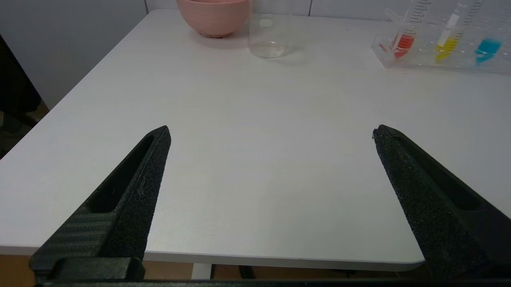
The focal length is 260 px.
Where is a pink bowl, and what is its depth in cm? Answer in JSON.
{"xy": [215, 17], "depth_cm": 45.9}
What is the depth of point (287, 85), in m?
0.39
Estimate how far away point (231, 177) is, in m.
0.26
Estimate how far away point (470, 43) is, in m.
0.45
